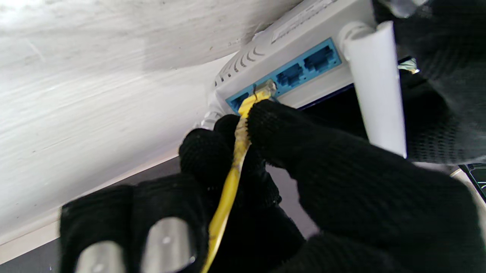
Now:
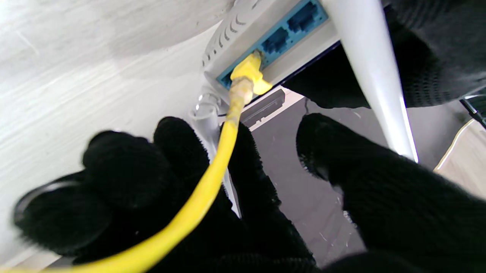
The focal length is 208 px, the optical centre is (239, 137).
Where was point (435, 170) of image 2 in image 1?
hidden
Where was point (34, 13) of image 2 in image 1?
[48, 24]
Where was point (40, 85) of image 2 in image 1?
[39, 89]
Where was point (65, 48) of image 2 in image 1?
[72, 58]
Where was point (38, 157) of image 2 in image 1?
[23, 155]
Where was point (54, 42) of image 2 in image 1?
[62, 52]
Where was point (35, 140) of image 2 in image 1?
[23, 138]
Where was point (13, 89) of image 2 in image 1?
[10, 91]
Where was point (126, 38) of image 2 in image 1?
[137, 55]
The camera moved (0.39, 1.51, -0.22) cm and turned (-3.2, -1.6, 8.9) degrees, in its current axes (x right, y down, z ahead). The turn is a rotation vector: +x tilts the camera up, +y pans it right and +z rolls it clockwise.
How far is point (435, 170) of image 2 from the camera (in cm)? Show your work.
Same point in image 1: hidden, so can't triangulate
Depth ~ 67.5 cm
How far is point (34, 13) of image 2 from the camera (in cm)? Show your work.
Same point in image 1: (48, 24)
Lens distortion: too large to triangulate
Depth ~ 9.2 cm
